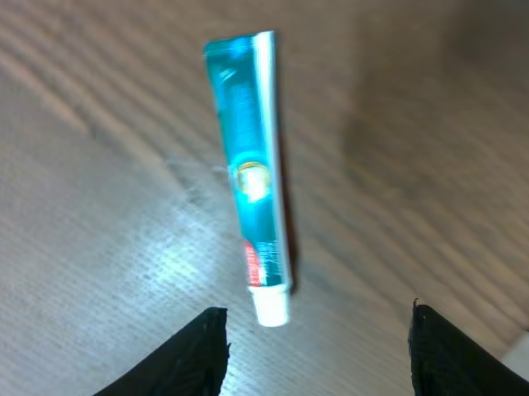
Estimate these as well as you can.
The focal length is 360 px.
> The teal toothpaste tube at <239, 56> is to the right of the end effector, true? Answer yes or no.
no
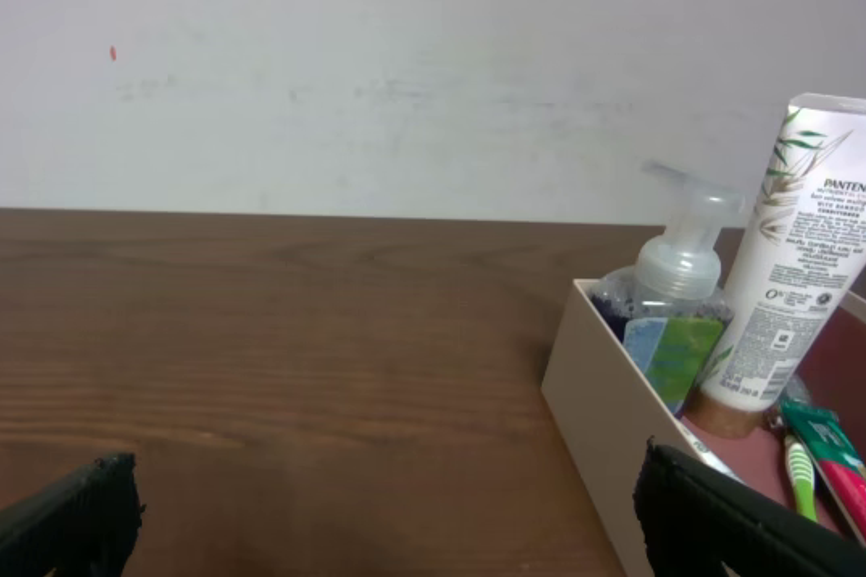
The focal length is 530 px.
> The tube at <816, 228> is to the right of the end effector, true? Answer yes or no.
yes
